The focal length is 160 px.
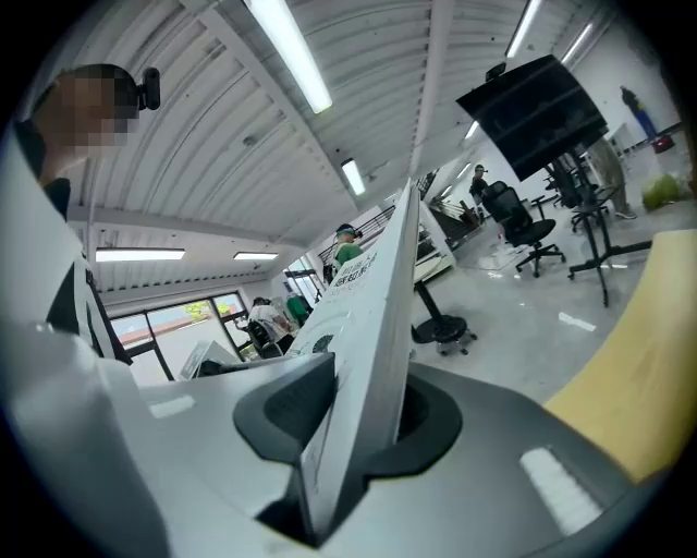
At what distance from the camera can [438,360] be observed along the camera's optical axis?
4.328 ft

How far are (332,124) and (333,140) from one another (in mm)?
271

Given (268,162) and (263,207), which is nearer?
(268,162)

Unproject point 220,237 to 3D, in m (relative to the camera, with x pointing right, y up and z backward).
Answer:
(-2.094, 0.574, -2.136)

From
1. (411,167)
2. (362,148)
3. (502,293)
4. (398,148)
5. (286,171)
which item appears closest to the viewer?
(502,293)

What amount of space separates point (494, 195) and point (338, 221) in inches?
145.97

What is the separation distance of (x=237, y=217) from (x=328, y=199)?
6.224ft

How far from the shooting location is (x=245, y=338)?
3825mm

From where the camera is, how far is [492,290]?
1.719 meters

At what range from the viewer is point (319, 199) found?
3.249 meters

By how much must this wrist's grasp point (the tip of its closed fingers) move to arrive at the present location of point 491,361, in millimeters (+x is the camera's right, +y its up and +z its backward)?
(1011, -587, -796)

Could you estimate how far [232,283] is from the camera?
12.995 ft

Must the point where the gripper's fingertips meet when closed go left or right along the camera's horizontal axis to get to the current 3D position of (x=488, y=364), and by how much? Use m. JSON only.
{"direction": "right", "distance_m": 0.978}

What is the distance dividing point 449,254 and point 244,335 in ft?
19.164

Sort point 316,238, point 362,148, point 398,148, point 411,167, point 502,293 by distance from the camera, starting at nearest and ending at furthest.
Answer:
point 502,293
point 362,148
point 398,148
point 411,167
point 316,238

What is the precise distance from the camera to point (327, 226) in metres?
4.665

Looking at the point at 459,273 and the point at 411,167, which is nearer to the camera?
the point at 459,273

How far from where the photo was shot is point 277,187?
224.9cm

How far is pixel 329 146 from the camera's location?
2027mm

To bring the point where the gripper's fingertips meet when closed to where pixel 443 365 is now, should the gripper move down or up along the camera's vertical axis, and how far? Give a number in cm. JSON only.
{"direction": "down", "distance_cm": 74.2}

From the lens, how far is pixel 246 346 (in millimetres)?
3728

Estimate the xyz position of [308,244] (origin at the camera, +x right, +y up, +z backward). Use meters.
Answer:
(-1.350, 0.866, -4.776)

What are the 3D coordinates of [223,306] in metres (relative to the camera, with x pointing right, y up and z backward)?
(-3.439, -0.880, -3.639)

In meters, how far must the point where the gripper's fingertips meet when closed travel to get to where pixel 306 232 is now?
4.571

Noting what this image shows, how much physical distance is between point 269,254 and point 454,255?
15.409 ft

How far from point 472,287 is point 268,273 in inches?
214.20

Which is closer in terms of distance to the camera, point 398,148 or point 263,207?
point 263,207
